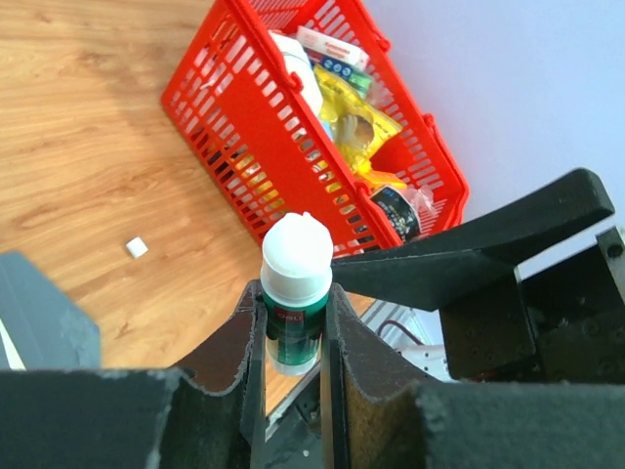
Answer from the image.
What's the range from the camera to pixel <597, 187>? (in cm)
~16 cm

Pick the farther one: pixel <145, 110> or pixel <60, 351>.
pixel <145, 110>

What's the distance from my viewpoint to pixel <173, 182>? (in cm)
~61 cm

Does pixel <51, 170> fall at a range of less than 20 cm from the camera? Answer yes or no.
no

Has pixel <122, 128> got more than 120 cm of space between it and the camera? Answer yes or no.
no

What distance is pixel <581, 306> from the camera at? (in cm)
~18 cm

